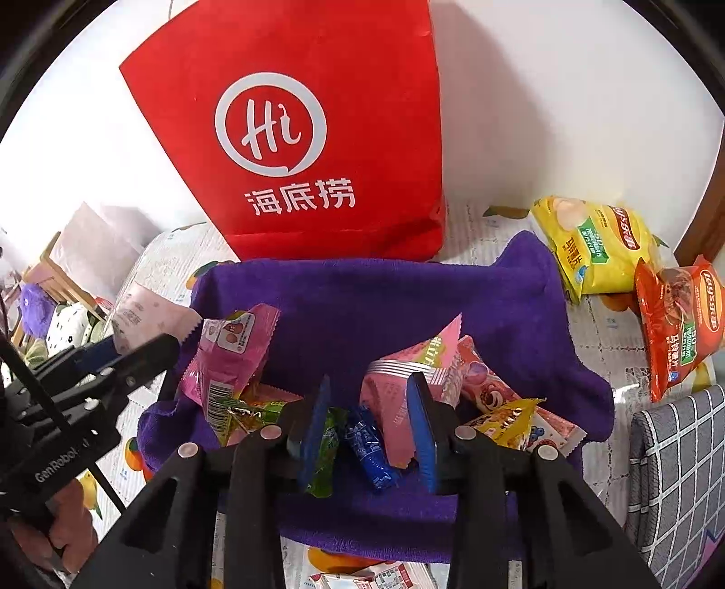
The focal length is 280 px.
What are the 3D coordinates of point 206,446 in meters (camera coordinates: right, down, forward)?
(-0.140, 0.120, 0.190)

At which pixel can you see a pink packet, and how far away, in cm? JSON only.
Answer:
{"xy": [398, 407], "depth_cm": 12.6}

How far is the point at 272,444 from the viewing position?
72mm

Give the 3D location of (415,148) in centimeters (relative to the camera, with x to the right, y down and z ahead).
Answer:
(3.0, -10.3, 15.7)

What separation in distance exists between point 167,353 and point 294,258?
0.562ft

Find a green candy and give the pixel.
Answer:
(326, 448)

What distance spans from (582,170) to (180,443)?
1.697 ft

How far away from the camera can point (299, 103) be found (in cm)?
13.3

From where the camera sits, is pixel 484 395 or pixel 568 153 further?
pixel 568 153

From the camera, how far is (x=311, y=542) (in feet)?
0.397

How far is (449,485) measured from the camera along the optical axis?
2.49 inches

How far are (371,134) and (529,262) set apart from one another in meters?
0.158

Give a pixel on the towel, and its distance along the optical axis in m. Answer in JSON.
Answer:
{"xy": [362, 295], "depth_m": 0.236}

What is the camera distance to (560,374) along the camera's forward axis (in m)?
0.154

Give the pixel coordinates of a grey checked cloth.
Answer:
[675,475]

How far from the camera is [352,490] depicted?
162 millimetres

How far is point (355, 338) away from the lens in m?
0.227

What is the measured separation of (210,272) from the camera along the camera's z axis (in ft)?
0.843

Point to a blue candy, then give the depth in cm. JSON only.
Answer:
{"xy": [369, 448], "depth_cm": 13.3}

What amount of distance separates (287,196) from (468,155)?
0.200 m

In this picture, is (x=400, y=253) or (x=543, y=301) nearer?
(x=543, y=301)

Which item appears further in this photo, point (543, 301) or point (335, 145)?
point (543, 301)
